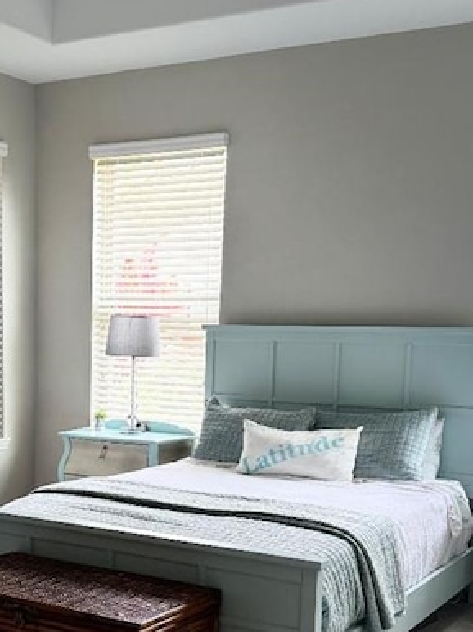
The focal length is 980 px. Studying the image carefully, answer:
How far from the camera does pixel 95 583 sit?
313 centimetres

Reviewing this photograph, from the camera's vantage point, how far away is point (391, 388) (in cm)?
509

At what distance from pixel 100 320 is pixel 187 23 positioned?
1.90 metres

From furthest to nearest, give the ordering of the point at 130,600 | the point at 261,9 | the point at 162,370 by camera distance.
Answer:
the point at 162,370 → the point at 261,9 → the point at 130,600

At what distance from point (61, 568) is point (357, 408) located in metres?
2.20

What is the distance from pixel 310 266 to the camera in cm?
545

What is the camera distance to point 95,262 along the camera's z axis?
243 inches

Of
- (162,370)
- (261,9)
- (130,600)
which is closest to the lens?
(130,600)

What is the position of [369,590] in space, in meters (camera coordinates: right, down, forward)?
(0.46, 0.95, 3.35)

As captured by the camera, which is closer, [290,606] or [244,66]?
[290,606]

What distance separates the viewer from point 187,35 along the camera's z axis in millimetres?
5292

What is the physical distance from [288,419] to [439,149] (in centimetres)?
154

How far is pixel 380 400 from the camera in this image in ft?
16.8

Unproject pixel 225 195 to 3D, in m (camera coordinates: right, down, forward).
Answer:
(-0.07, -0.67, 5.70)

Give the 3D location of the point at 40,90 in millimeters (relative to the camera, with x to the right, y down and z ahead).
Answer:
(-1245, -1401, 6353)

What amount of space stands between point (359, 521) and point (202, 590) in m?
0.75

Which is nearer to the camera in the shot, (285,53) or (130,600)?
(130,600)

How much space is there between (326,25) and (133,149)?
1408 millimetres

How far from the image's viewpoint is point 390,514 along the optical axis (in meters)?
3.86

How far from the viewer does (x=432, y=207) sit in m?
5.16

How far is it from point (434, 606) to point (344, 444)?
0.84m

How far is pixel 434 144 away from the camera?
16.9ft
